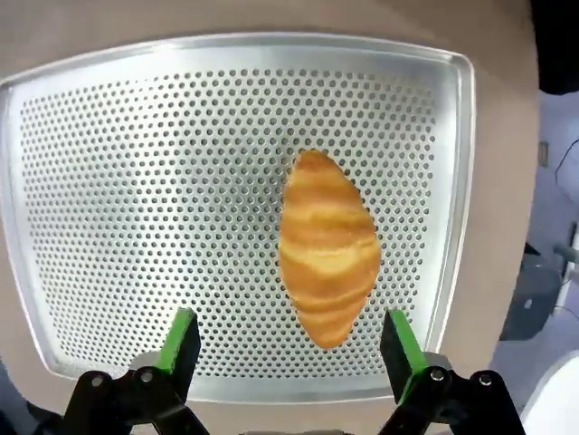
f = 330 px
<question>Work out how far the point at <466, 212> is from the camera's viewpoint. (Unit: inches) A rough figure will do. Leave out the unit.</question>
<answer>9</answer>
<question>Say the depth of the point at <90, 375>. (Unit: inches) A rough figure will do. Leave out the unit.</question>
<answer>3</answer>
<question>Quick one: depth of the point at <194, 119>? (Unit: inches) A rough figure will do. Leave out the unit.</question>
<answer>9</answer>
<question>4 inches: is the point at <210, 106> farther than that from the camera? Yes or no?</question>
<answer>Yes.</answer>
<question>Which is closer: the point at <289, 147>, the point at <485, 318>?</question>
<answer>point at <289, 147></answer>
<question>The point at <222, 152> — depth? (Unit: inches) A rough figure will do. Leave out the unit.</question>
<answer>9</answer>
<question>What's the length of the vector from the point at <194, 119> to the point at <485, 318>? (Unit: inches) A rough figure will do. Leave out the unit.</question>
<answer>12</answer>
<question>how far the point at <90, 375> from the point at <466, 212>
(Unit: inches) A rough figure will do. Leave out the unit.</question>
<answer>10</answer>
